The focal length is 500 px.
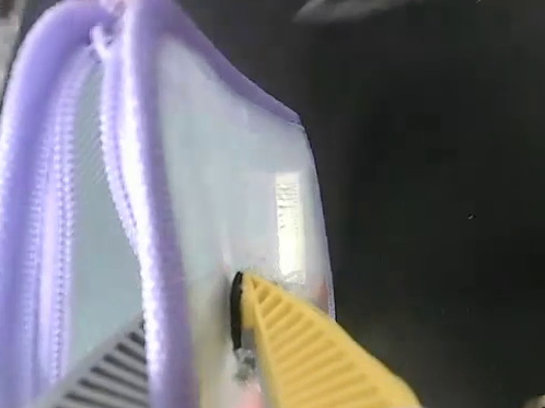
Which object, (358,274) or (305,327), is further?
(358,274)

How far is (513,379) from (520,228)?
77 millimetres

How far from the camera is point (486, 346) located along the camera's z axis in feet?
0.894

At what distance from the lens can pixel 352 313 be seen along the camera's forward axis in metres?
0.313

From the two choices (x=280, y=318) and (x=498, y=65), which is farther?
(x=498, y=65)

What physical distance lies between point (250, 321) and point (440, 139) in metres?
0.202

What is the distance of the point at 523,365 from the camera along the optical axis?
0.861 feet

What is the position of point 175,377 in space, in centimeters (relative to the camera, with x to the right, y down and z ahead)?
(-2.0, 3.6, 10.6)

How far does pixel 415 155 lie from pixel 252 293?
0.191 metres

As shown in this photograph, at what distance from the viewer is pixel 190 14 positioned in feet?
1.364

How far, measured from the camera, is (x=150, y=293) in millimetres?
109

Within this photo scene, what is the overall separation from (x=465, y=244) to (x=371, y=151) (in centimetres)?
7.9

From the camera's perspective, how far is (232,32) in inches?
15.36

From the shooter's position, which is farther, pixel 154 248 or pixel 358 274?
pixel 358 274

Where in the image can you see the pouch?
(234, 185)

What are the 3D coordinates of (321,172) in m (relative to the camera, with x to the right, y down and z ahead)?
(0.033, -0.021, 0.336)

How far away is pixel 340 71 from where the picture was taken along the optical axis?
0.335m

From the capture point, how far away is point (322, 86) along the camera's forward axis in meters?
0.342
